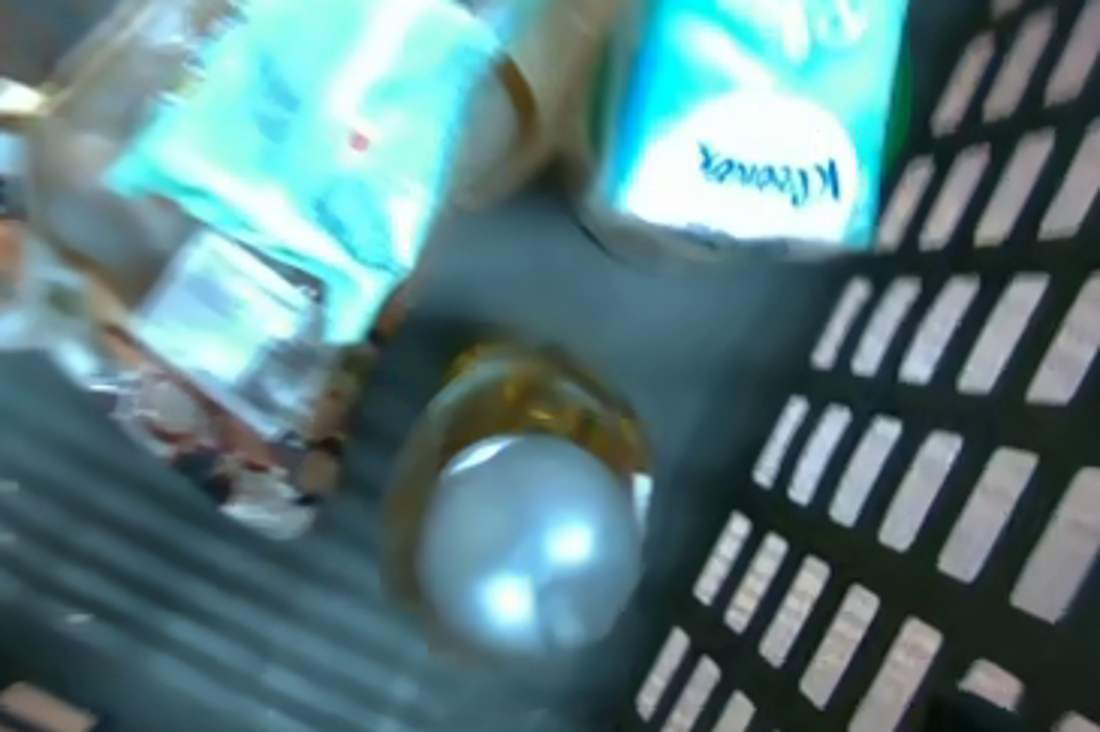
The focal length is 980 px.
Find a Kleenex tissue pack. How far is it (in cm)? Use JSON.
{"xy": [745, 128], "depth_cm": 18.2}
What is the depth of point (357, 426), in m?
0.301
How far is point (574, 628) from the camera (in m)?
0.132
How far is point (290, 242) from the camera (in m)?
0.233
